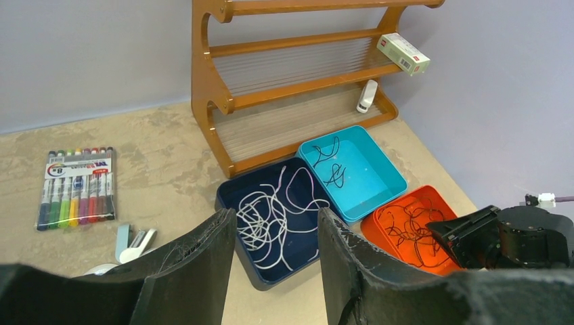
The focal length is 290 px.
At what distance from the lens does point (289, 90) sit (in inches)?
20.44

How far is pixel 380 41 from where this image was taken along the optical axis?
0.677 metres

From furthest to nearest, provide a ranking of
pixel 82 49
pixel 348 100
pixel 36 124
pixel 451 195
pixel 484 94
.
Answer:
pixel 348 100
pixel 451 195
pixel 484 94
pixel 36 124
pixel 82 49

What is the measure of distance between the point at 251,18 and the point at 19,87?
1.287ft

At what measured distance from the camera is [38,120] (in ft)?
1.683

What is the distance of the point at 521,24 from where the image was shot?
22.40 inches

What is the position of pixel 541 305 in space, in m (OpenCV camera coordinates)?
(0.027, 0.015, 0.031)

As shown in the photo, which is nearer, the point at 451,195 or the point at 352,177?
the point at 352,177

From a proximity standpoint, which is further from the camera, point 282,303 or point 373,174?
point 373,174

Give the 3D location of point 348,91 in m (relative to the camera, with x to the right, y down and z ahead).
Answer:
(0.159, -0.206, 0.813)

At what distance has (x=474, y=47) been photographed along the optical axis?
649mm

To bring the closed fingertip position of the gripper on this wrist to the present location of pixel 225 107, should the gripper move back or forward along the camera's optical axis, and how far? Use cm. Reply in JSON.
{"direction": "forward", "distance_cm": 31.1}

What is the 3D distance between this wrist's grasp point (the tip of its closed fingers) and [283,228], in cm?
39.6

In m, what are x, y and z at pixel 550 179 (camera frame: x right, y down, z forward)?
(0.538, 0.030, 0.597)

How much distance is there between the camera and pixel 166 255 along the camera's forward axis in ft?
0.273

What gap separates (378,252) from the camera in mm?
88

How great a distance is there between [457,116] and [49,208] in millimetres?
855

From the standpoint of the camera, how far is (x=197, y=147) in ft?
1.917

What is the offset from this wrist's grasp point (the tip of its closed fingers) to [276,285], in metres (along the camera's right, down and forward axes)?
(-0.016, 0.169, 0.322)

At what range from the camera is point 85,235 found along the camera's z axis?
1.452 feet

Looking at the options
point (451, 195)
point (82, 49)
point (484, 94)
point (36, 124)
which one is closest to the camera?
point (82, 49)

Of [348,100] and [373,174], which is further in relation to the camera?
[348,100]

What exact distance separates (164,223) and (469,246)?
1.611 feet

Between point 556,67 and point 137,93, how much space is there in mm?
803

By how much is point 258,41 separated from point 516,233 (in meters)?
0.520

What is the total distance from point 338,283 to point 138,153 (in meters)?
0.548

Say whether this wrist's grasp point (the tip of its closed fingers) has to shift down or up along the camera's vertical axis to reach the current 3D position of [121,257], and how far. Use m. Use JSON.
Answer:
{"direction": "down", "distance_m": 0.108}
